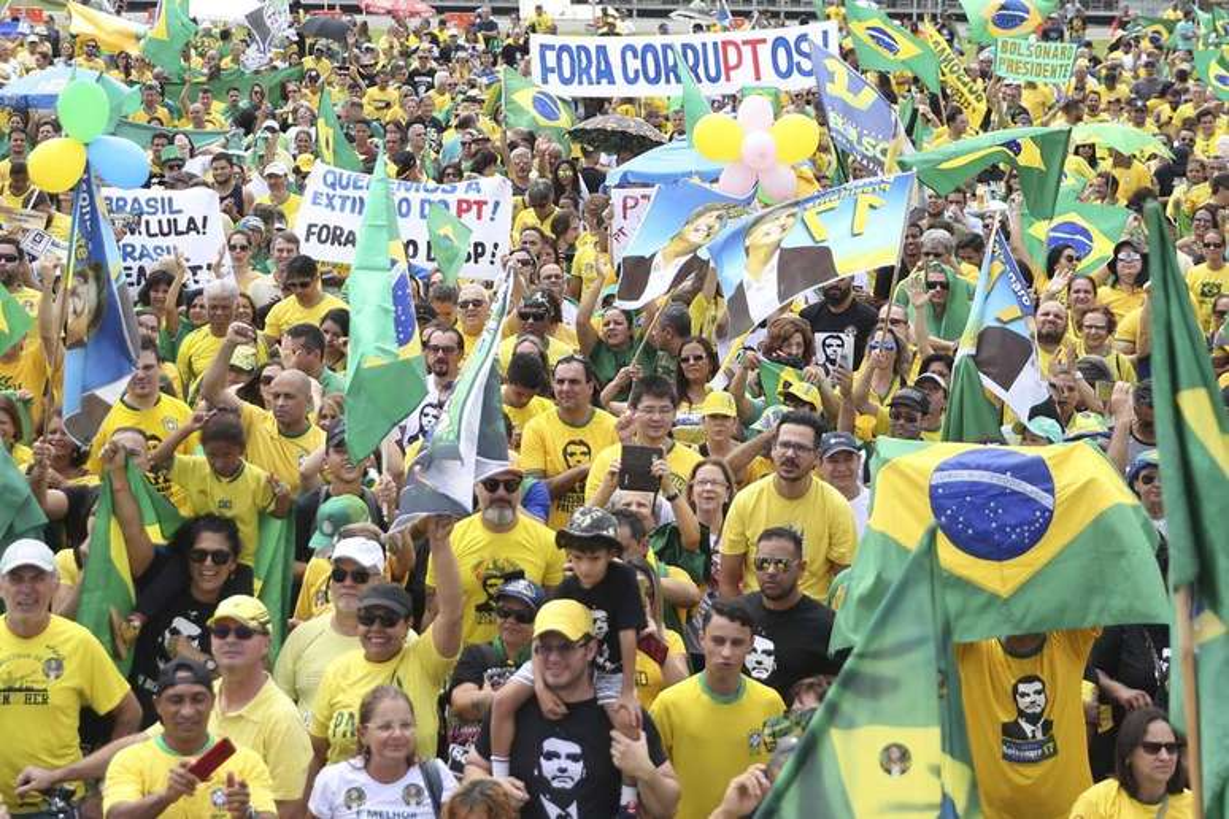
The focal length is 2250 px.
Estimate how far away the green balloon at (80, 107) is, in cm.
1147.7
